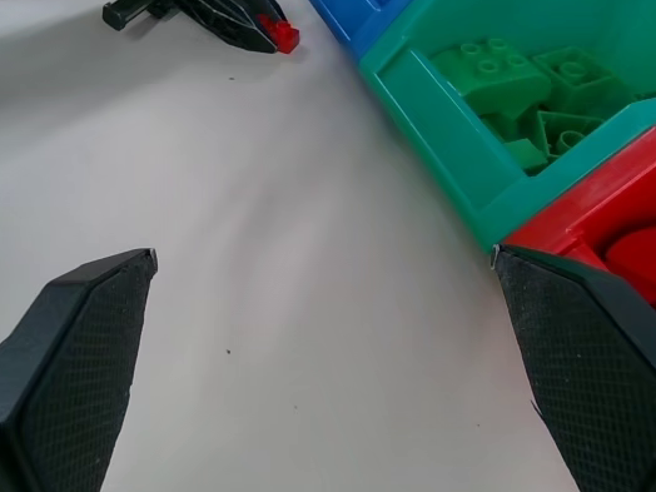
**Which has the larger distance to the camera, pixel [306, 357] or pixel [175, 88]?**
pixel [175, 88]

**Which one's further back, pixel [63, 324] or pixel [523, 269]?**
pixel [523, 269]

**Of pixel [576, 432] and pixel [596, 53], which has the smaller depth?**
pixel [576, 432]

